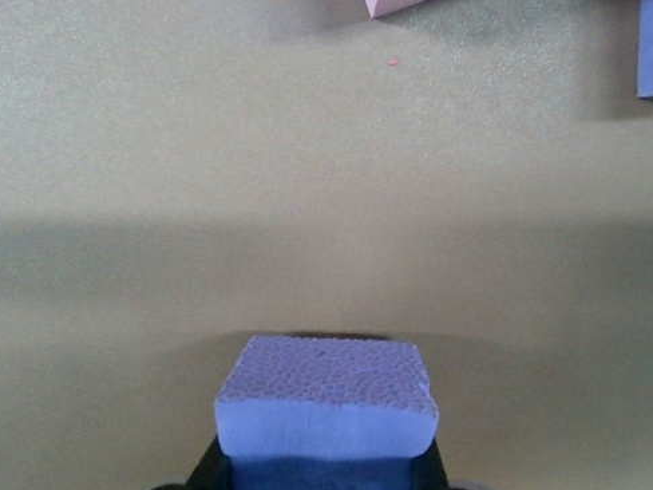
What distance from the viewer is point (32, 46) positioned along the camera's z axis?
0.616 ft

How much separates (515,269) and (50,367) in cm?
18.8

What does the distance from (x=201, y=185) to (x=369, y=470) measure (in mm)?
118

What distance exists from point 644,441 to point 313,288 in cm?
16.1

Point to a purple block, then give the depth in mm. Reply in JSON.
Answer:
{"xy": [325, 400], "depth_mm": 129}

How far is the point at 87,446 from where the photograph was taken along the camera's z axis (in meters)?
0.213

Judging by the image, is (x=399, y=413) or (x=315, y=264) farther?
(x=315, y=264)

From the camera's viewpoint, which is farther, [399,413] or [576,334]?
[576,334]

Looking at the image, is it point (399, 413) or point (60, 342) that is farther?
point (60, 342)

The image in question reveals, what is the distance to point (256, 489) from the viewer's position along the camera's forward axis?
0.429ft

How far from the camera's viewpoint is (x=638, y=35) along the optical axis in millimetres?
186

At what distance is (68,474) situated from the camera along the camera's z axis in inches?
8.49

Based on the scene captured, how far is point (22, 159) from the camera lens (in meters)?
0.194

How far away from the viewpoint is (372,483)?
129 millimetres

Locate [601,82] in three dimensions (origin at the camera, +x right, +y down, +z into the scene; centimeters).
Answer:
(10.2, -6.0, 18.9)

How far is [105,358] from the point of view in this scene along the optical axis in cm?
20.7

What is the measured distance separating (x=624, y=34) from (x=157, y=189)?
18.0 centimetres

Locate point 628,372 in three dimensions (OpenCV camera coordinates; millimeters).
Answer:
(128, 54, 209)
